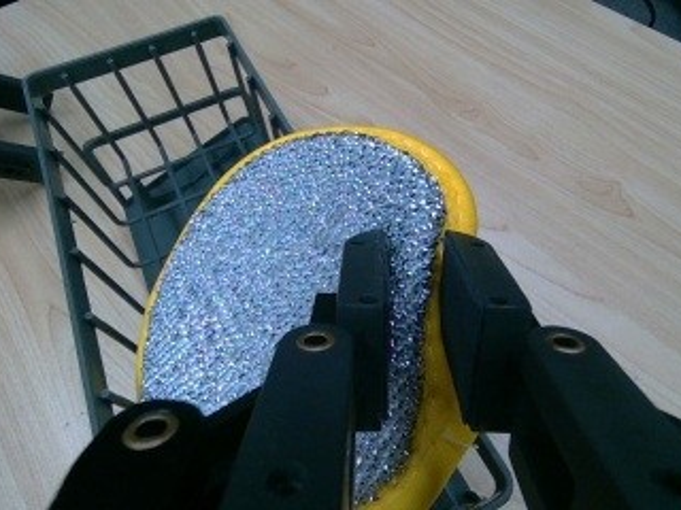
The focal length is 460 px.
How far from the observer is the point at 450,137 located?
0.304m

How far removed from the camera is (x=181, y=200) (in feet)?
0.801

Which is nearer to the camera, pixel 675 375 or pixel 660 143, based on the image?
pixel 675 375

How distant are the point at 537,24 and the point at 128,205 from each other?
0.332 m

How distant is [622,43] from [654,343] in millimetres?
247

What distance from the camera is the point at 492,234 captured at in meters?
0.263

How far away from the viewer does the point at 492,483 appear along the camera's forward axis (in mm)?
198

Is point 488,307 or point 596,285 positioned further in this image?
point 596,285

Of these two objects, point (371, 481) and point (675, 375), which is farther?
point (675, 375)

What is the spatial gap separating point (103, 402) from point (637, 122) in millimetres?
340

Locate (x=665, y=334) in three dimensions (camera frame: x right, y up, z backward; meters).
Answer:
(0.166, -0.041, -0.222)

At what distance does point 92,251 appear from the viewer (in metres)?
0.285

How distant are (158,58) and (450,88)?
0.198 metres

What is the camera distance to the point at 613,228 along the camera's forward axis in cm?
25.7

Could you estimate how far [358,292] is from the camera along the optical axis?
80 mm

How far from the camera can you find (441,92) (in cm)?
32.7

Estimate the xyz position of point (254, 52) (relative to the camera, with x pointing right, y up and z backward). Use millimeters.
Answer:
(-67, 160, -369)

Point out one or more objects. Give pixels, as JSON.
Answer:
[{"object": "dark wire basket", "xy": [128, 137]}]
